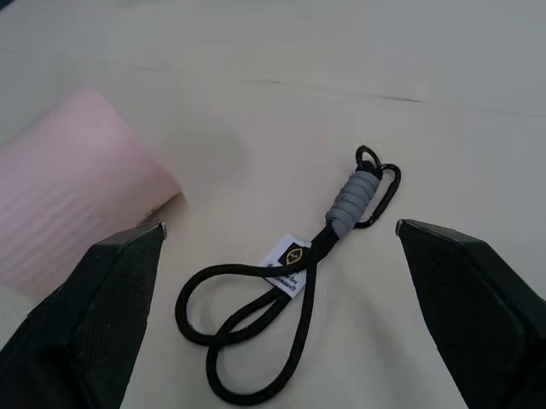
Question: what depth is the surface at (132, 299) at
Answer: around 7.6 cm

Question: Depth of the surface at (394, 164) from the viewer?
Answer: around 18.9 cm

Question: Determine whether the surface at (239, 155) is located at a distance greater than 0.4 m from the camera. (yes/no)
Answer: no

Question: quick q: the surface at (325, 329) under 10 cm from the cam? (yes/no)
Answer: no

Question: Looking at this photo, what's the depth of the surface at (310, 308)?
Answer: around 14.5 cm

